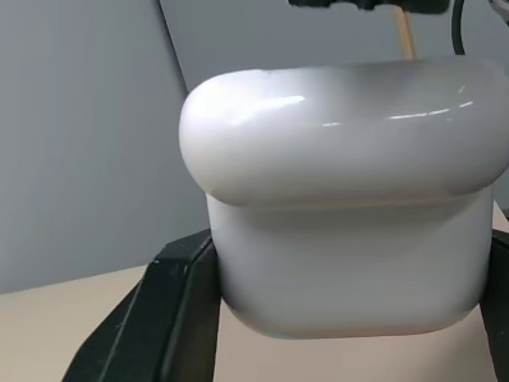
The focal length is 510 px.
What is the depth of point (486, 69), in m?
0.072
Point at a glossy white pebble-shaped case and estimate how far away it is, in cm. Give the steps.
Position in the image: (352, 212)
Edge pixels: (209, 210), (491, 191)
Span in the image = √((491 − 209)² + (210 − 191)²) = 283 px
Actual span ≈ 4.6 cm
Distance from the camera = focal length × actual span ÷ span in the image = 510 × 4.6 ÷ 283 = 8.3 cm
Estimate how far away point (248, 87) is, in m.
0.073
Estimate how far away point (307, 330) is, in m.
0.089
